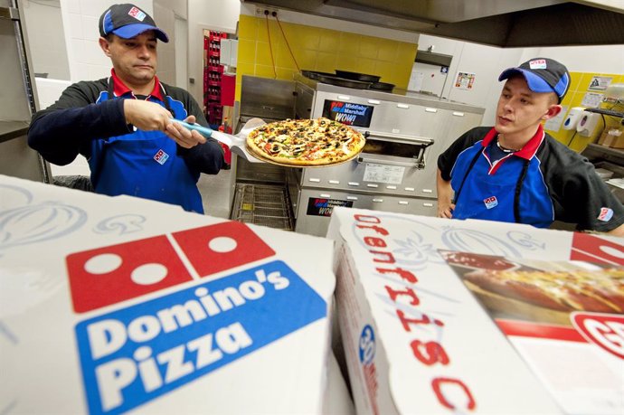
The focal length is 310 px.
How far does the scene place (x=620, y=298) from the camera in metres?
0.48

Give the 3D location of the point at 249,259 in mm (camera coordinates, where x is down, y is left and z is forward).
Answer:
(77, 92, 451)

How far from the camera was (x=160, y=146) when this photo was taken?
1.30 m

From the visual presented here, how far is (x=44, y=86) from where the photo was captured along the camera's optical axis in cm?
279

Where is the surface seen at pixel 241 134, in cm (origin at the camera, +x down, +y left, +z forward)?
(-32, 31, 137)

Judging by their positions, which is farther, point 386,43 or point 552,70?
point 386,43

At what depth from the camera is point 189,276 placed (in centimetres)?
40

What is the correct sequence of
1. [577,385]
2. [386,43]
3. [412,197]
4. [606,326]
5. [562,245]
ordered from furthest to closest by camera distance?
[386,43]
[412,197]
[562,245]
[606,326]
[577,385]

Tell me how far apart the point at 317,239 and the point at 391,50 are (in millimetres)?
2751

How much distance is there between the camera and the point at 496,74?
13.4 ft

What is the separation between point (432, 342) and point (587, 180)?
128 centimetres

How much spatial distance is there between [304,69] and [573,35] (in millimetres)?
1908

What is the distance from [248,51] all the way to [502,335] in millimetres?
2791

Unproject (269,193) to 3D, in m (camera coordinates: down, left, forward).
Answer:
(-0.13, 0.39, 2.80)

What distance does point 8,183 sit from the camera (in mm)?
516

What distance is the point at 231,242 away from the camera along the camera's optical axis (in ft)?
1.59

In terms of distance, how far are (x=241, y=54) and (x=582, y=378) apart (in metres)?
2.86

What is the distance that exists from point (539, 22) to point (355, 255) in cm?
176

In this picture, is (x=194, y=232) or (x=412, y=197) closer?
(x=194, y=232)

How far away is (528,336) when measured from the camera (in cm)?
38

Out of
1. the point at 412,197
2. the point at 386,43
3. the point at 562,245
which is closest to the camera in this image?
the point at 562,245

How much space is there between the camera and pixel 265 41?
2588 millimetres
